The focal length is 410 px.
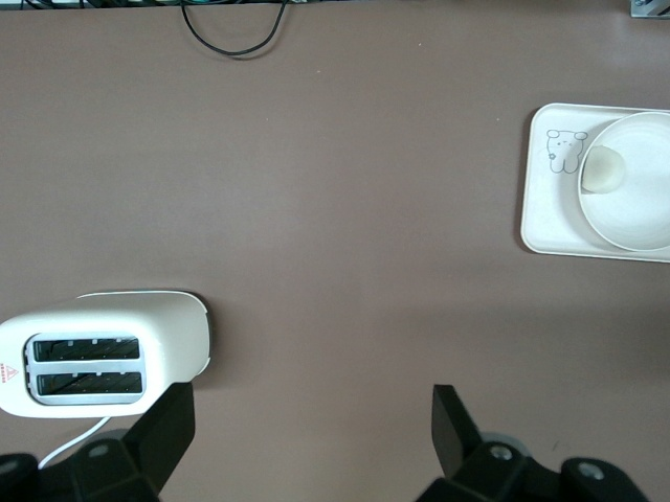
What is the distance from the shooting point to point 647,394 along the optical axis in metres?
0.617

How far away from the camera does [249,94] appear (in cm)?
60.8

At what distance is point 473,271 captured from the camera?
616mm

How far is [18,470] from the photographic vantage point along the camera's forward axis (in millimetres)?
95

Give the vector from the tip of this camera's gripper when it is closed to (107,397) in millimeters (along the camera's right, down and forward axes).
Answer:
(-276, 115, 335)

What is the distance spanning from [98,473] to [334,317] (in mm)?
534

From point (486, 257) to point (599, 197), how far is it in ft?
0.616

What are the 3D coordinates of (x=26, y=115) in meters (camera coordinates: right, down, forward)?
(-0.478, -0.215, 0.618)

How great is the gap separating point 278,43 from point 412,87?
211 mm

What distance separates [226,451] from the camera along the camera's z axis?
64.1 centimetres

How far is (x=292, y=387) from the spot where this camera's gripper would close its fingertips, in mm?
493

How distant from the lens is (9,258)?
631 mm

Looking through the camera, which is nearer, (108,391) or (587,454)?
(108,391)

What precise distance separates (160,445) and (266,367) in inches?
20.71

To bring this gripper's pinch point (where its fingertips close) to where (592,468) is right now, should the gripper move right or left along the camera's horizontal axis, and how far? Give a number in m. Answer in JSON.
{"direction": "right", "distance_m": 0.071}

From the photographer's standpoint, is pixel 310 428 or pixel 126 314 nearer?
pixel 126 314

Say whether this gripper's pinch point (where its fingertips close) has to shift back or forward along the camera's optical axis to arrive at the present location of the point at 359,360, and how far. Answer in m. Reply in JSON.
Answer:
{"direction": "forward", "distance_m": 0.463}

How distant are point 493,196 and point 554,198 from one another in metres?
0.089

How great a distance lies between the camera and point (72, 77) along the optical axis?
613 millimetres

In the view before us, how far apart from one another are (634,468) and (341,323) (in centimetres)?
50.6

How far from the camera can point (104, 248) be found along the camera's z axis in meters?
0.627

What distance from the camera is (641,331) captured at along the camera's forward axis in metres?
0.612

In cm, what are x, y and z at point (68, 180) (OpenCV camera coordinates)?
(-41.7, -11.6, 62.2)

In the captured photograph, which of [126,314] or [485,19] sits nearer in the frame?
[126,314]

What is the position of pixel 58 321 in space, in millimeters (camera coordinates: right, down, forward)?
(-342, 81, 491)
